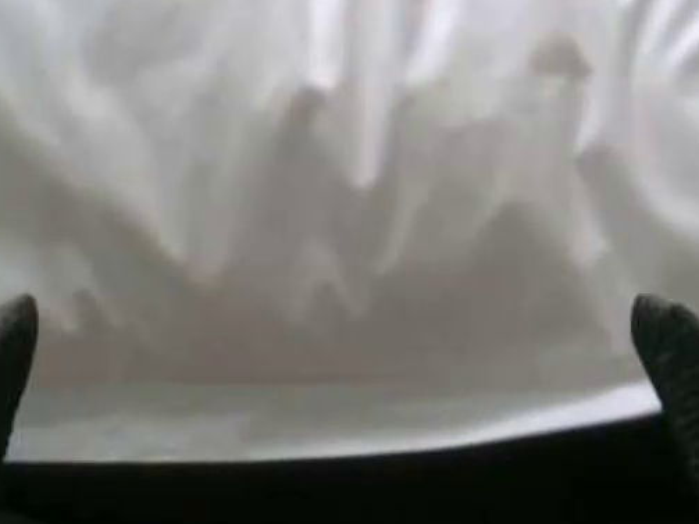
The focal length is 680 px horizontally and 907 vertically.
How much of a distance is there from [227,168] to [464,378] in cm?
16.5

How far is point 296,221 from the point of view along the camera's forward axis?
0.379 meters

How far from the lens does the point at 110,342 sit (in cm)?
39.5

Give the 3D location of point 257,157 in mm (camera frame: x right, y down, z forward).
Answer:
(-51, -43, 372)

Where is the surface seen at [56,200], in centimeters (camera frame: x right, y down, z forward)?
(-16.8, -2.6, 37.3)

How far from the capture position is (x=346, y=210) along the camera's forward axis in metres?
0.378

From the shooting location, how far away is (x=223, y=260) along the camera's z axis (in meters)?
0.383

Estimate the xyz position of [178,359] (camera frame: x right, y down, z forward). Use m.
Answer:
(-0.103, 0.044, 0.398)

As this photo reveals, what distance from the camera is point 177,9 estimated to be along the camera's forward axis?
1.188 ft

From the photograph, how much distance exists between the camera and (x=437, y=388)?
15.90 inches

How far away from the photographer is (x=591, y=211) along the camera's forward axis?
393 millimetres

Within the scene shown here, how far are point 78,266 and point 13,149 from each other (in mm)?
61

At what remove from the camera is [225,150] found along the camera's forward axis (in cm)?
37.1

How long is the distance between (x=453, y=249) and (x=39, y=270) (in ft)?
0.782

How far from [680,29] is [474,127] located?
12.4cm

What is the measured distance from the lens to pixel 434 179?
37.6 centimetres

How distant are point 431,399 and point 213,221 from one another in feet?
0.492

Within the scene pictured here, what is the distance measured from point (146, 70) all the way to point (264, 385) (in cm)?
15.2
